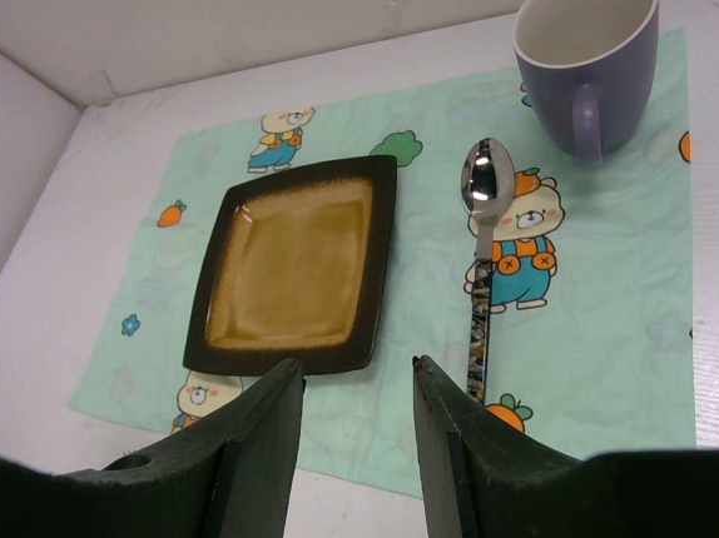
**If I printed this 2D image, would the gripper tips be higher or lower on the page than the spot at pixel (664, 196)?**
Lower.

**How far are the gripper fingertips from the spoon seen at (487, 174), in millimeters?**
Roughly 267 millimeters.

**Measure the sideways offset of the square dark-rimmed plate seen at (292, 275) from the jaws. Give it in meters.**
0.067 meters left.

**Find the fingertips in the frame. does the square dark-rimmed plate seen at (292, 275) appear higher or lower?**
Higher.

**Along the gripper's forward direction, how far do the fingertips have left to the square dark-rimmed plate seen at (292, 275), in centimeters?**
Roughly 22.3 centimeters.

